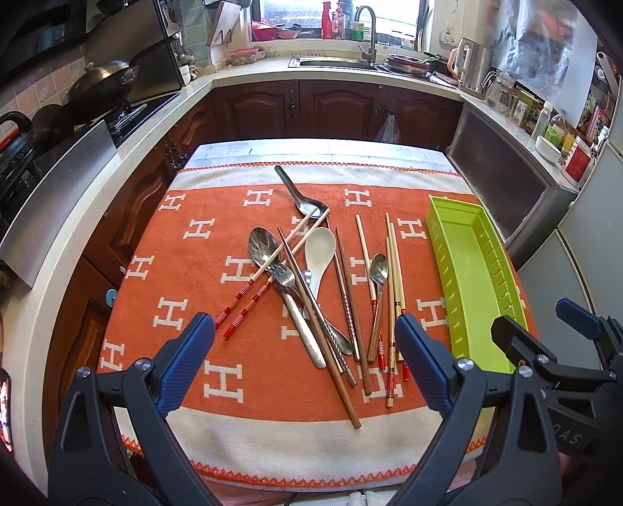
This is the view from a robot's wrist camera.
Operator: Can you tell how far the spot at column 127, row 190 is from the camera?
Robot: 39.4 centimeters.
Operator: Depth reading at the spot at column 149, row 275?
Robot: 30.6 centimeters.
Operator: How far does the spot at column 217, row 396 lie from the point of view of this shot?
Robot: 21.2 centimeters.
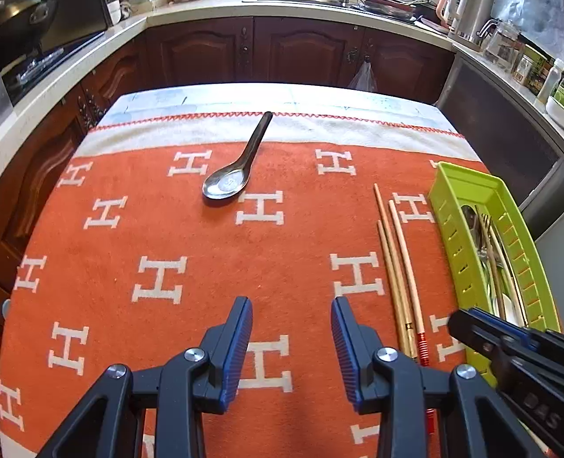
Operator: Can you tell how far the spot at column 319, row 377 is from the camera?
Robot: 17.7 centimeters.
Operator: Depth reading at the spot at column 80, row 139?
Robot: 42.2 centimeters.
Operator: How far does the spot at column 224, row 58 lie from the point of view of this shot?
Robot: 74.0 centimeters.
